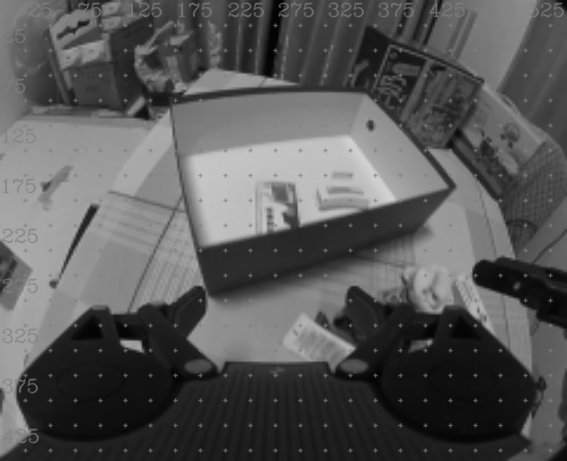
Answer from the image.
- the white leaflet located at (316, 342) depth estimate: 270 mm
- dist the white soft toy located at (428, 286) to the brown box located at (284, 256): 187 mm
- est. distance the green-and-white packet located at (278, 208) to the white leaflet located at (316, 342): 173 mm
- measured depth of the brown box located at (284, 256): 272 mm
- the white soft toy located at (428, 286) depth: 292 mm
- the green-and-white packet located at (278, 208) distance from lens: 345 mm
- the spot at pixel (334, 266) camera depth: 350 mm
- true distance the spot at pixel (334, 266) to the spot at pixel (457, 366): 300 mm
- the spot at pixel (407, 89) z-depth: 420 mm
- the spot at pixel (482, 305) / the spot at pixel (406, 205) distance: 225 mm
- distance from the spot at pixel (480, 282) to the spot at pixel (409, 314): 111 mm
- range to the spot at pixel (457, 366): 52 mm
